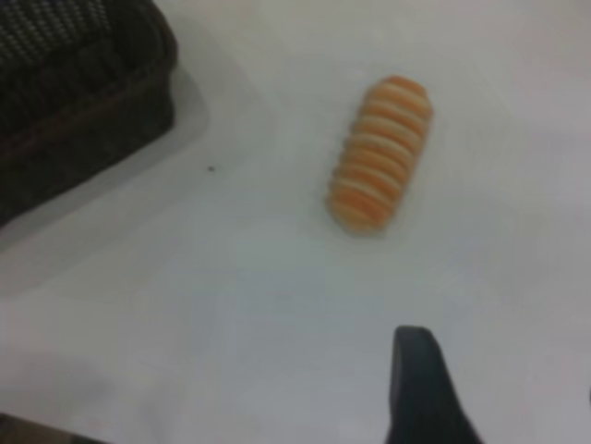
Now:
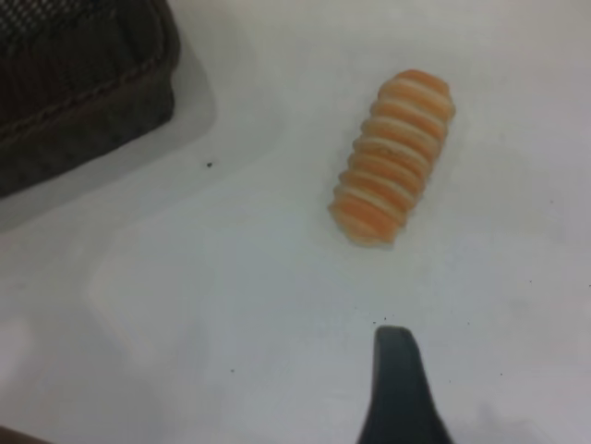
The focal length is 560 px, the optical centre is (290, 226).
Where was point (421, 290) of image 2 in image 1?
[413, 273]
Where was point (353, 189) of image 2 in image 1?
[346, 180]
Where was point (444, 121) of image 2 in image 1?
[424, 120]
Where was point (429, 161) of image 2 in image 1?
[414, 155]
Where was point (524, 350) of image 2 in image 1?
[511, 321]
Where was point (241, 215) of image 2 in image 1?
[241, 213]
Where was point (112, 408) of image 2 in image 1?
[123, 398]
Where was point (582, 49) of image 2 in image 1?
[543, 55]
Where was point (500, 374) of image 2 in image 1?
[491, 344]
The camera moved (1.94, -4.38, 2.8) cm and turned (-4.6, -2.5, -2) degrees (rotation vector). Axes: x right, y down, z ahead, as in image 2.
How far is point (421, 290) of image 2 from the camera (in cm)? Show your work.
In image 1: (413, 273)
Lens distortion: small
Without the rotation = (413, 273) rotated by (4.6, 2.5, 2) degrees = (437, 233)
Parallax in y = 233 - 290 = -57 px
Pixels from centre = 233 - 226 = 7 px
Depth = (focal length * move down - pixels from centre * move ahead) / parallax = (560 * (-4.38) - 7 * 2.8) / (-57) = (-2452.8 - 19.6) / (-57) = -2472.4 / (-57) = 43.4 cm
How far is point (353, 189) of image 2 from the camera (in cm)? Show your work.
In image 1: (346, 180)
Lens distortion: small
Without the rotation = (346, 180) rotated by (4.6, 2.5, 2) degrees = (374, 136)
Parallax in y = 136 - 189 = -53 px
Pixels from centre = 136 - 226 = -90 px
Depth = (focal length * move down - pixels from centre * move ahead) / parallax = (560 * (-4.38) - (-90) * 2.8) / (-53) = (-2452.8 - (-252)) / (-53) = -2200.8 / (-53) = 41.5 cm
